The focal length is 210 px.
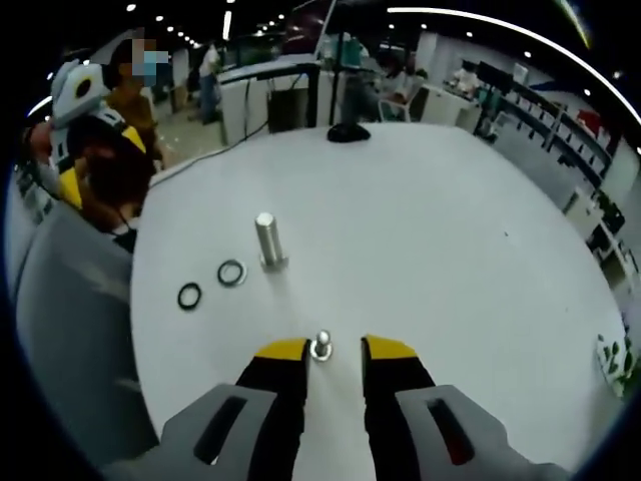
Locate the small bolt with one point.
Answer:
(321, 346)

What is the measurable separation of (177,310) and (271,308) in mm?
112

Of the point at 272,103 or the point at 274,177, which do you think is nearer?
the point at 274,177

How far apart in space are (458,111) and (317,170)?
132.12 inches

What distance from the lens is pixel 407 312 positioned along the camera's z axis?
206 millimetres

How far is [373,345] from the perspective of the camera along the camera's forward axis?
94 mm

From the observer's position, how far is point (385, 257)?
25.1 centimetres

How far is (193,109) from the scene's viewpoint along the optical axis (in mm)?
3084

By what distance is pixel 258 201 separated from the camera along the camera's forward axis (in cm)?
30.1

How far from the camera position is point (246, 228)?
26.5 centimetres

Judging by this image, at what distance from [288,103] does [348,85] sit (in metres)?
0.648

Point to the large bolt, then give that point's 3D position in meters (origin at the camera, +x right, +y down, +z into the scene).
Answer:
(267, 242), at (-0.057, -0.003, 0.197)

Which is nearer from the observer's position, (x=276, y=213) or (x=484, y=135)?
(x=276, y=213)

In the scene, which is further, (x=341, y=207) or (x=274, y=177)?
(x=274, y=177)

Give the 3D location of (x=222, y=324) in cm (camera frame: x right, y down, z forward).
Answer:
(-10.5, 8.0, 18.4)

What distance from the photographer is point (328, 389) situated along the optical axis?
0.508 ft

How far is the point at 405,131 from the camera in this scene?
1.821 ft

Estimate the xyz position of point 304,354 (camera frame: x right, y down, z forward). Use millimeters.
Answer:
(-10, 50, 87)

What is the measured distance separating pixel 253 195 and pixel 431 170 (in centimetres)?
36.3

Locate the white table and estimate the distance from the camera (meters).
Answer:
[431,230], 0.285 meters
